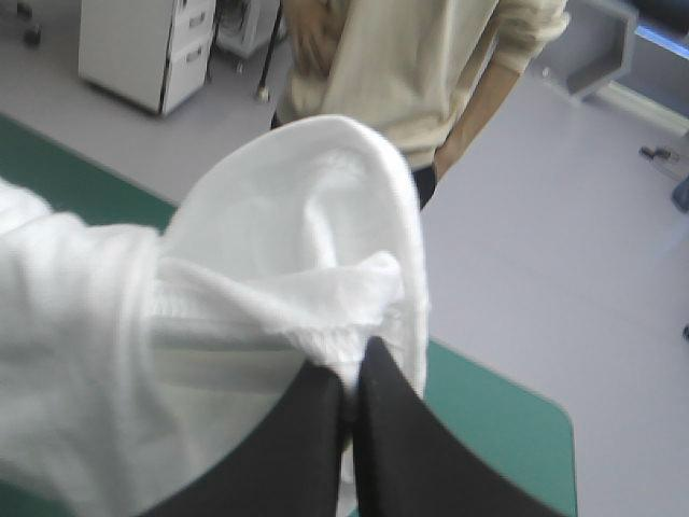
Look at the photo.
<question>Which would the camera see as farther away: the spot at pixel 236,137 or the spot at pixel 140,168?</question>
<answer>The spot at pixel 236,137 is further away.</answer>
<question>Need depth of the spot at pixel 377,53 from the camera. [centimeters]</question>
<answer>The depth is 84 cm.</answer>
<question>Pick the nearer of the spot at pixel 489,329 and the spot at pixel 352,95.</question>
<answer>That would be the spot at pixel 352,95.</answer>
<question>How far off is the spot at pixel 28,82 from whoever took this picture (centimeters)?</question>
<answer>221 cm from the camera.</answer>
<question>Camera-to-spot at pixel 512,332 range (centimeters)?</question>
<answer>That's 209 cm.</answer>
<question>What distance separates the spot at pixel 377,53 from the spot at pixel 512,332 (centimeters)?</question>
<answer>Looks like 154 cm.</answer>
